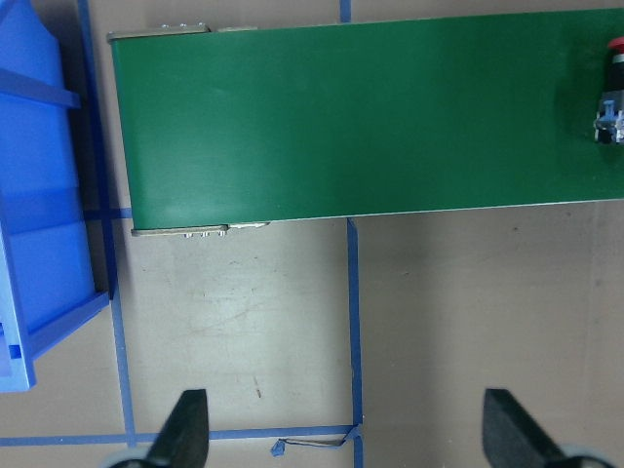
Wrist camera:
**Question:** Find the depth of pixel column 90, row 103. I need it in cm.
**Answer:** Maybe 42 centimeters.

**Question:** Find the depth of pixel column 148, row 267. I need it in cm.
**Answer:** Maybe 45 centimeters.

**Question:** Find the depth of pixel column 509, row 187. I need it in cm.
**Answer:** Maybe 37 centimeters.

